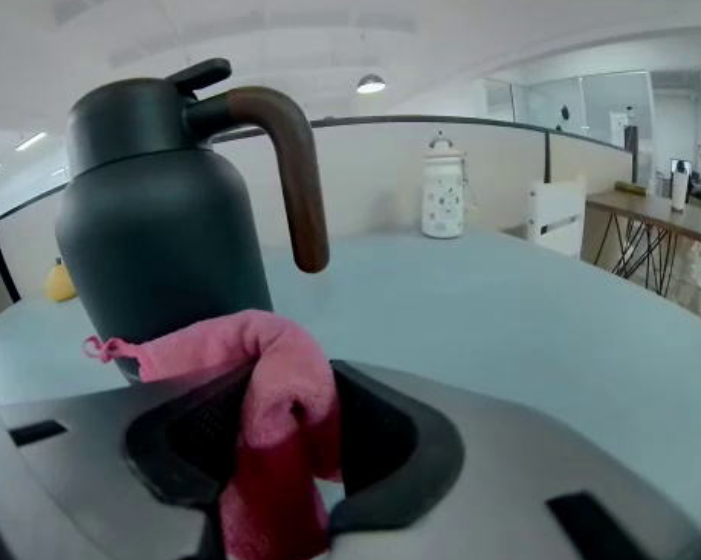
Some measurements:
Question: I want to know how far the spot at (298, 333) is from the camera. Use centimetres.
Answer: Approx. 10 centimetres.

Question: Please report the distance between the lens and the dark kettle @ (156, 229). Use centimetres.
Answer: Approx. 8 centimetres.

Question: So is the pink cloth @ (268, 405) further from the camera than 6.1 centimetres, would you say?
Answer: Yes.

